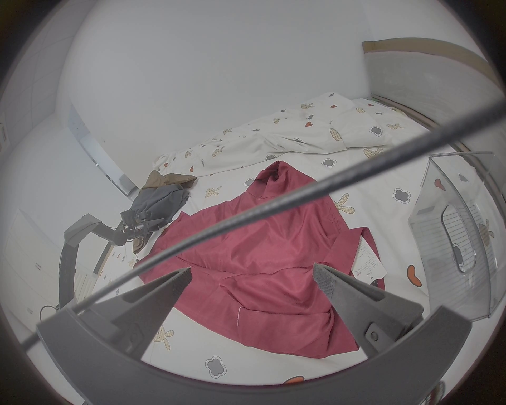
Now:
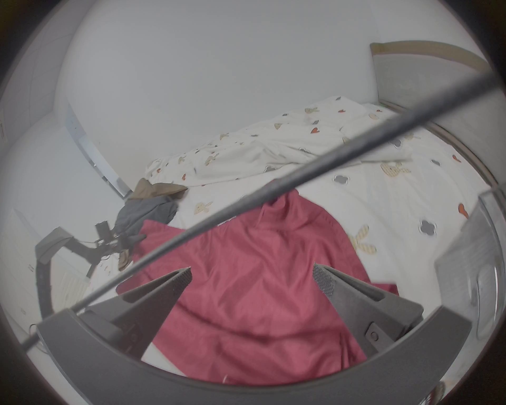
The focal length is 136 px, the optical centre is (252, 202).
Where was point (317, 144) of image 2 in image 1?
[310, 135]
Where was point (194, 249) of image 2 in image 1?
[210, 220]
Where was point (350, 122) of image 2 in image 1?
[339, 116]
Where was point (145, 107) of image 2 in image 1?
[151, 105]
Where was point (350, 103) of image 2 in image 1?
[341, 99]
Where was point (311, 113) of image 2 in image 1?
[306, 109]
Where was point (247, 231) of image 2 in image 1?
[255, 201]
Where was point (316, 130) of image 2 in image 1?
[310, 123]
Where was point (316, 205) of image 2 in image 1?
[306, 178]
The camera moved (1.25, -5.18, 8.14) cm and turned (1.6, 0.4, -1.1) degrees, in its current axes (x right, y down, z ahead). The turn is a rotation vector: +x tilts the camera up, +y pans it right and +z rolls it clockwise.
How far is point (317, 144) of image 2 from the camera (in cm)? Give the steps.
In image 1: (310, 135)
Lens distortion: too large to triangulate
Estimated depth ≈ 36.5 cm
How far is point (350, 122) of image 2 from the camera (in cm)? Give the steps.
In image 1: (339, 116)
Lens distortion: too large to triangulate
Estimated depth ≈ 37.7 cm
